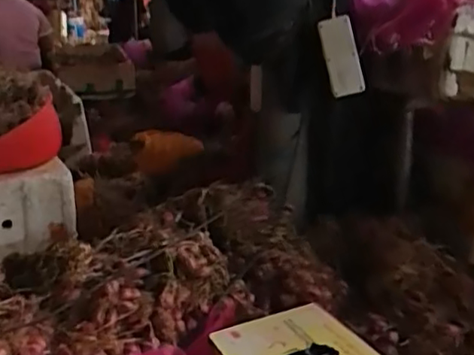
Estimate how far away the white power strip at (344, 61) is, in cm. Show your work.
Opposite edges: (331, 17), (350, 95)
Actual size ≈ 18.6 cm
Size in the image = √((350 − 331)² + (95 − 17)²) = 80 px
Focal length ≈ 590 px
Depth = focal length × actual size ÷ size in the image = 590 × 18.6 ÷ 80 = 137.2 cm
